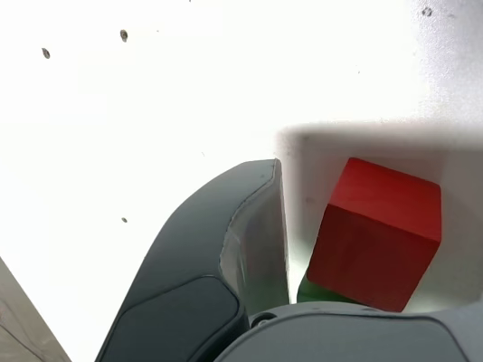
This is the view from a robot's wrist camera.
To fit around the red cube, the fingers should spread 4 centimetres.
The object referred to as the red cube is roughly 5 centimetres long.
